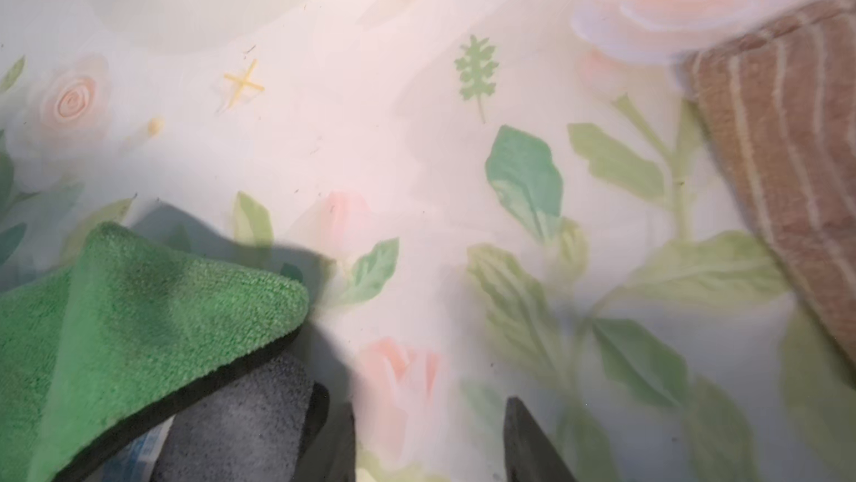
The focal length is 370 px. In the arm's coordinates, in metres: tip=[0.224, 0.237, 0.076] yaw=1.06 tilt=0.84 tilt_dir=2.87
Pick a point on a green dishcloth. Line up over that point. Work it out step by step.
Green dishcloth: pixel (23, 384)
Where the gripper would land: (458, 387)
Gap right in the picture ≈ -0.203 m
Gap up in the picture ≈ -0.004 m
Picture right, in the arm's axes = (cos(yaw), sin(yaw)) = (cos(1.06), sin(1.06)) = (0.489, 0.872)
Picture up, in the arm's axes = (-sin(yaw), cos(yaw)) = (-0.872, 0.489)
Move = gap right × picture right + gap up × picture up = -0.203 × (0.489, 0.872) + (-0.004) × (-0.872, 0.489) = (-0.096, -0.179) m
New position = tip + move = (0.224, 0.237) + (-0.096, -0.179) = (0.128, 0.058) m
Length of the move = √((-0.096)² + (-0.179)²) = 0.203 m
Lined up to begin with (within 0.02 m)? 0.203 ≥ 0.02, so no
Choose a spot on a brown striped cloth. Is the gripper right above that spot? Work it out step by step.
Brown striped cloth: pixel (822, 95)
Where the gripper would land: (458, 387)
Gap right in the picture ≈ 0.136 m
Gap up in the picture ≈ 0.095 m
Picture right, in the arm's axes = (cos(yaw), sin(yaw)) = (cos(1.06), sin(1.06)) = (0.489, 0.872)
Picture up, in the arm's axes = (-sin(yaw), cos(yaw)) = (-0.872, 0.489)
Move = gap right × picture right + gap up × picture up = 0.136 × (0.489, 0.872) + 0.095 × (-0.872, 0.489) = (-0.016, 0.165) m
New position = tip + move = (0.224, 0.237) + (-0.016, 0.165) = (0.208, 0.402) m
Length of the move = √((-0.016)² + 0.165²) = 0.166 m
Lined up (within 0.02 m)? 0.166 ≥ 0.02, so no
